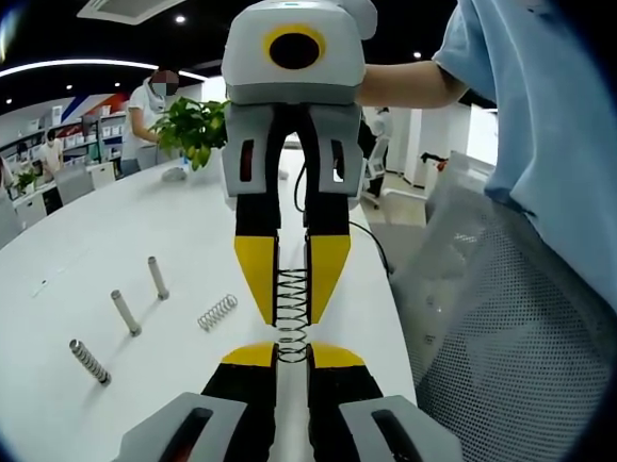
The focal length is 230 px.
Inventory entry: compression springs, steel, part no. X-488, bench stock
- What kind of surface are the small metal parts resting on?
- They are on a smooth white tabletop.
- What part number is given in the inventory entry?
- X-488
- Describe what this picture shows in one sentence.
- Two black and grey grippers with yellow tips face each other around a metal coil spring, with more small metal parts on a white table and people in the background.
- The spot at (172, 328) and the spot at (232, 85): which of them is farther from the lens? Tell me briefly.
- It would be the spot at (172, 328).
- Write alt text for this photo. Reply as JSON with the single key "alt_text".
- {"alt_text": "Two grippers with yellow tips meet at a coil spring above a white table in an office"}
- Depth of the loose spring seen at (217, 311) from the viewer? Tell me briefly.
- I'd estimate 8.7 in.
